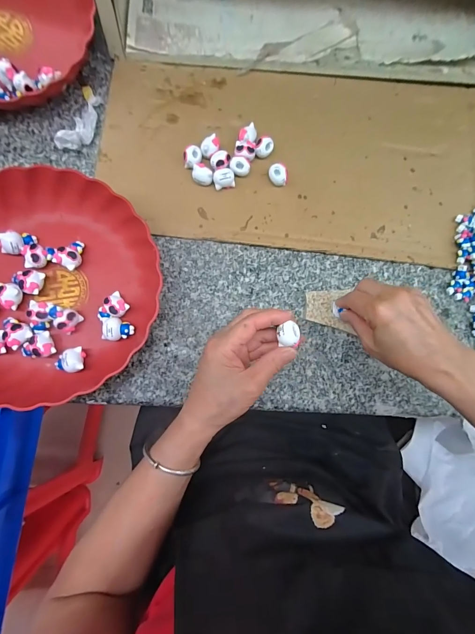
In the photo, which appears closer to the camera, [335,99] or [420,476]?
[335,99]

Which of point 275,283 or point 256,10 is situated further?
point 256,10

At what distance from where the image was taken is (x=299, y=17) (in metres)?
0.43

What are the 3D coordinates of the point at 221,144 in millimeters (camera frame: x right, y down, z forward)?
(-21, -226, 398)

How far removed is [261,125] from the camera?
0.41m

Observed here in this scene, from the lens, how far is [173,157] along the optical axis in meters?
0.39

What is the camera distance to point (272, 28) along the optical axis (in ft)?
1.39

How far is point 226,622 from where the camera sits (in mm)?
181

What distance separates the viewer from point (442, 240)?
41.2cm

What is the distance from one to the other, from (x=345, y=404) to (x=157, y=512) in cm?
23.5

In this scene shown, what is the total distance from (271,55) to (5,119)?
35.4 cm

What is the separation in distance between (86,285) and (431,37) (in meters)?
0.59

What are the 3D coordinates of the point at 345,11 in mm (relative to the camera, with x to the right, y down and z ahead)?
(154, -434, 432)

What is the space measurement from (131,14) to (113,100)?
0.12 meters

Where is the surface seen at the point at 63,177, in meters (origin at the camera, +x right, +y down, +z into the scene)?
(-0.189, -0.151, 0.330)

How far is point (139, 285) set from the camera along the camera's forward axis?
0.35 metres

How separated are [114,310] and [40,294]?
9.1 cm

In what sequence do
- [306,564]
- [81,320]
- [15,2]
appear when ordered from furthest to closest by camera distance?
[15,2] → [81,320] → [306,564]

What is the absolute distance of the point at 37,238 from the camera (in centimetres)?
35.7

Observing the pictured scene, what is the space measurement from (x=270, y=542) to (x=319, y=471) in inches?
7.43

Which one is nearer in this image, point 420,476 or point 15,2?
point 15,2

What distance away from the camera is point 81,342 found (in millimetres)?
343

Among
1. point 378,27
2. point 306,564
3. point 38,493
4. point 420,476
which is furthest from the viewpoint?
point 420,476
